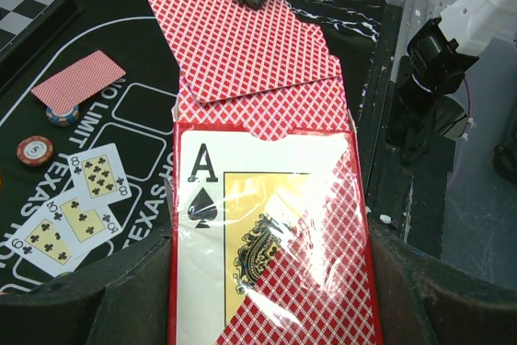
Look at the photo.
Tell me how wide the face-up card near x=98, y=175 is.
6.2 cm
Sanity check: how long is the red-backed card near x=95, y=72 really?
Looks like 11.2 cm.
